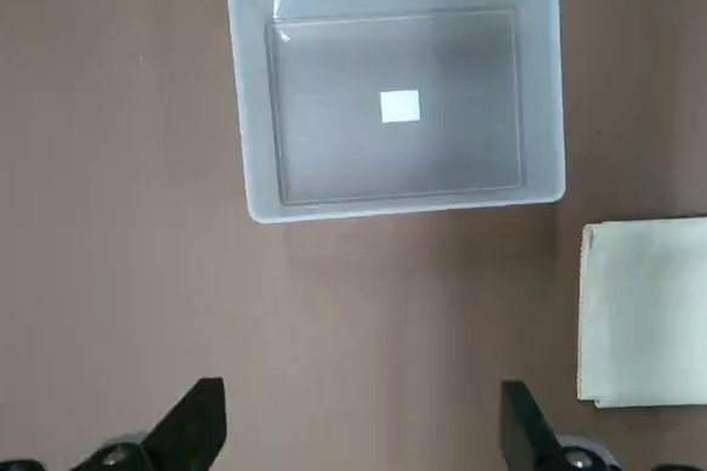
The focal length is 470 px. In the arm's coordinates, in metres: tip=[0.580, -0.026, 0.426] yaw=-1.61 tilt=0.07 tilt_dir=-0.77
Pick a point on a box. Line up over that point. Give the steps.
Box: pixel (396, 206)
Where the gripper would land: (374, 249)
Offset right in the image ≈ 0.024 m
Offset up in the image ≈ 0.054 m
Image right, in the arm's axes = (cos(yaw), sin(yaw)) = (cos(-1.61), sin(-1.61)) = (-0.039, -0.999)
Image up, in the arm's axes = (-sin(yaw), cos(yaw)) = (0.999, -0.039)
Move = offset right · image right + offset up · image up = 0.024 · (-0.039, -0.999) + 0.054 · (0.999, -0.039) = (0.053, -0.026) m
New position = tip + move = (0.580, -0.026) + (0.053, -0.026) = (0.633, -0.052) m
Length of the move = √(0.053² + (-0.026)²) = 0.059 m
Lined up before moving (within 0.02 m)? 0.059 ≥ 0.02, so no
